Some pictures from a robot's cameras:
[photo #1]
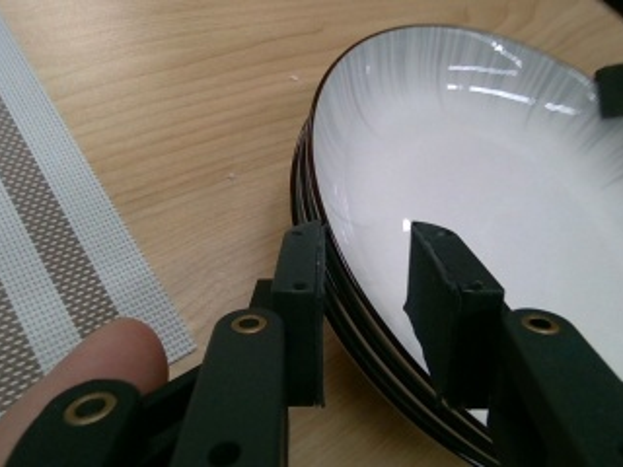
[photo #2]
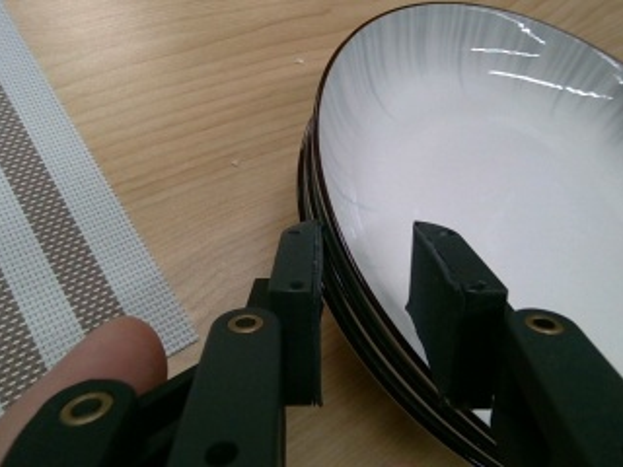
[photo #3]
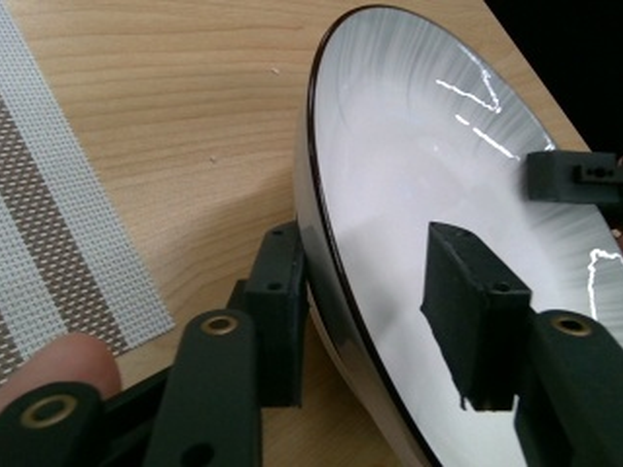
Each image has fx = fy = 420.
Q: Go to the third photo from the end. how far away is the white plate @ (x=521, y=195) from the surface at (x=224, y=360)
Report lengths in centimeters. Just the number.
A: 17.3
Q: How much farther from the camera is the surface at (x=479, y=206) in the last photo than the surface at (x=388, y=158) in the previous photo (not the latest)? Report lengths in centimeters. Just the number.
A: 3.1
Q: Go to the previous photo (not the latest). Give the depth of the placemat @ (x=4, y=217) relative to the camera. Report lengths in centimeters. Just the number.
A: 13.4
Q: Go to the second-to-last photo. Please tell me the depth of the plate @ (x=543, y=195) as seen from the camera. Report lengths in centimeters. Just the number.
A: 18.3
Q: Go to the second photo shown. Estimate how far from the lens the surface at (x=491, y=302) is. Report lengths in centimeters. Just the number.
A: 7.0
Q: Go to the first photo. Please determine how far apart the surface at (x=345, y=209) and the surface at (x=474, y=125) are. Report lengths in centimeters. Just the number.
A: 9.0
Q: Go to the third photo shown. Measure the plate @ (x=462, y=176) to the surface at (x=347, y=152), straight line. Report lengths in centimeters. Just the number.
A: 6.9
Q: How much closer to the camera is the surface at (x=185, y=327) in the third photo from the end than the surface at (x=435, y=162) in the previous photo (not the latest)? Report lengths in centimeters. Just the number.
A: 4.2
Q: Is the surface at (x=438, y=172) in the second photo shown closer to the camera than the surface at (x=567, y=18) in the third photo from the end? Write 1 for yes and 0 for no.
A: 1
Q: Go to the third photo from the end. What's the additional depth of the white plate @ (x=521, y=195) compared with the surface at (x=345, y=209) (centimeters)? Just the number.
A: 4.0
